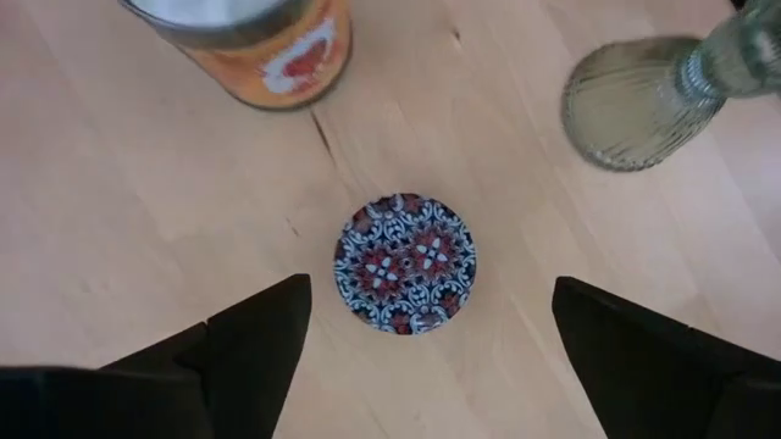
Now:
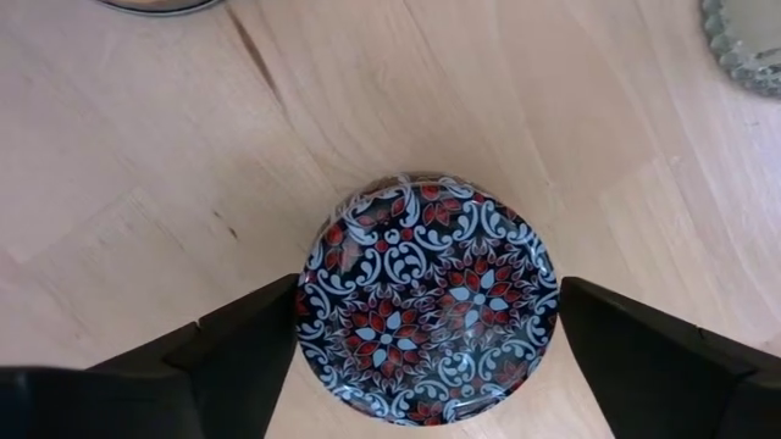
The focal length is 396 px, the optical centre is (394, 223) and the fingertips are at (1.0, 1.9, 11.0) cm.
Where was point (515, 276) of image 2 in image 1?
[451, 242]
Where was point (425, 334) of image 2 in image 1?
[402, 271]
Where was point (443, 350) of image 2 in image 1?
[411, 282]
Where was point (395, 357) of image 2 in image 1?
[385, 284]
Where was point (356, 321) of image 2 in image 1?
[366, 260]
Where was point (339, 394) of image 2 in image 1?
[353, 305]
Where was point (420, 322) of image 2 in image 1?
[400, 263]
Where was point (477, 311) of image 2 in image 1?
[430, 260]
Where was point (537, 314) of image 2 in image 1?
[463, 266]
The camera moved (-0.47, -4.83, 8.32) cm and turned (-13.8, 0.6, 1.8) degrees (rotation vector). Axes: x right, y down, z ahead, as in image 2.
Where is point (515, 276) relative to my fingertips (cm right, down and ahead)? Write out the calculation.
Match in image 1: (451, 242)
Lens distortion: small
Without the rotation = (451, 242) rotated by (13.8, -0.6, -1.8) degrees = (447, 144)
Parallax in y = 144 - 276 = -132 px
Pixels from centre = 144 - 223 = -79 px
Depth = (focal length · move down - pixels from centre · move ahead) / parallax = (396 · (-4.83) - (-79) · 8.32) / (-132) = (-1912.68 - (-657.28)) / (-132) = -1255.4 / (-132) = 9.5 cm
Right of the camera = (x - centre x) · depth / focal length = (515 - 394) · 9.5 / 396 = 2.9 cm
Down from the camera = (y - centre y) · depth / focal length = (276 - 223) · 9.5 / 396 = 1.3 cm
Offset = (right, down, depth) - fingertips = (2.9, 1.3, 9.5) - (1.0, 1.9, 11.0) = (1.9, -0.6, -1.5) cm
Is that point where the fingertips would close? maybe
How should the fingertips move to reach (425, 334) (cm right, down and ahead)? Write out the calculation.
Match in image 1: (402, 271)
Lens distortion: small
Without the rotation = (402, 271) rotated by (13.8, -0.6, -1.8) degrees = (398, 175)
Parallax in y = 175 - 334 = -159 px
Pixels from centre = 175 - 223 = -48 px
Depth = (focal length · move down - pixels from centre · move ahead) / parallax = (396 · (-4.83) - (-48) · 8.32) / (-159) = (-1912.68 - (-399.36)) / (-159) = -1513.32 / (-159) = 9.5 cm
Right of the camera = (x - centre x) · depth / focal length = (425 - 394) · 9.5 / 396 = 0.7 cm
Down from the camera = (y - centre y) · depth / focal length = (334 - 223) · 9.5 / 396 = 2.7 cm
Offset = (right, down, depth) - fingertips = (0.7, 2.7, 9.5) - (1.0, 1.9, 11.0) = (-0.3, 0.8, -1.5) cm
Is that point where the fingertips would close? yes
